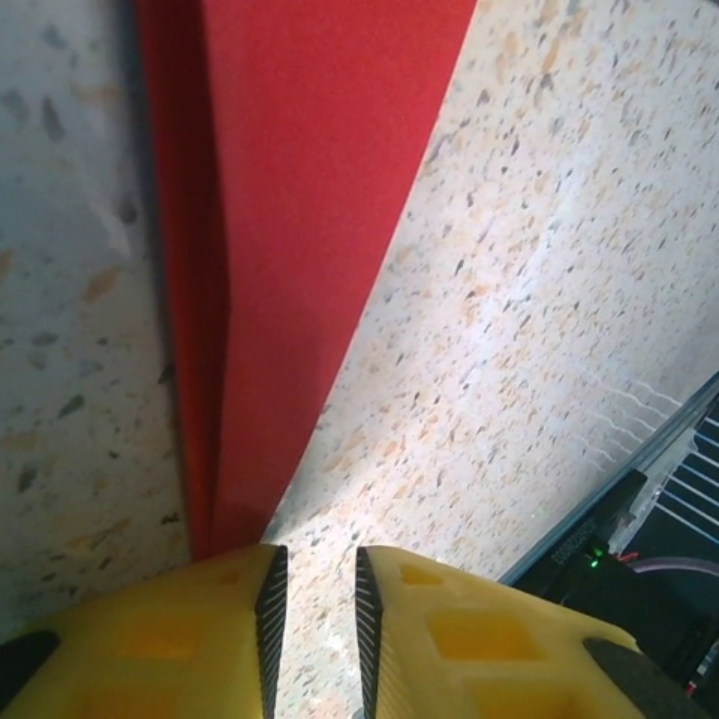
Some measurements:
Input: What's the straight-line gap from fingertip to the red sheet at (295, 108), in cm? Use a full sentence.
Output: From the fingertips, the distance to the red sheet at (295, 108) comes to 7.0 centimetres.
